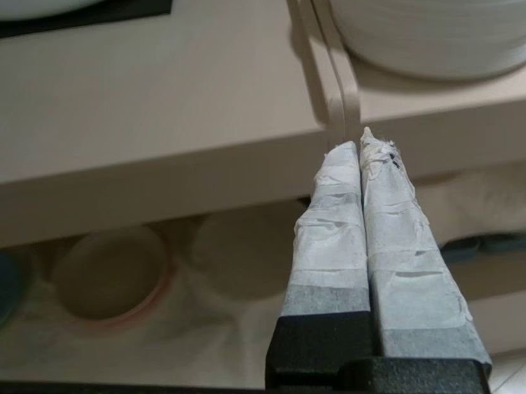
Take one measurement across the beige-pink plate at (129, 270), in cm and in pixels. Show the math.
Physical span ≈ 21.0 cm
Edge pixels: (54, 286), (173, 262)
Span in pixels = √((173 − 54)² + (286 − 262)²) = 121 px
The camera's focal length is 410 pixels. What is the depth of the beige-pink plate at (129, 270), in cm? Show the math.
Distance = focal length × physical span ÷ span in pixels = 410 × 21.0 ÷ 121 = 71.2 cm
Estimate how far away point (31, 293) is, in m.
0.738
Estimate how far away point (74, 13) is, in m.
0.550
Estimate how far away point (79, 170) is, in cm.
35.4
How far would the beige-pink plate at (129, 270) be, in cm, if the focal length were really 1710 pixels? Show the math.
Distance = focal length × physical span ÷ span in pixels = 1710 × 21.0 ÷ 121 = 296.8 cm
